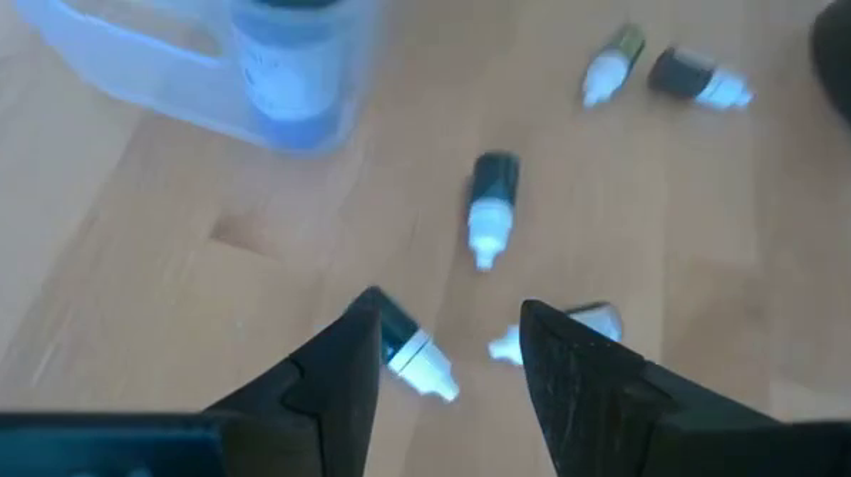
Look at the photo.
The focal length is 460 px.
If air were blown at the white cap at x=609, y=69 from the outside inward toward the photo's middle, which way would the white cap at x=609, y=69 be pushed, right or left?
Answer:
left
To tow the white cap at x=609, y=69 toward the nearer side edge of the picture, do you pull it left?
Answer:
no
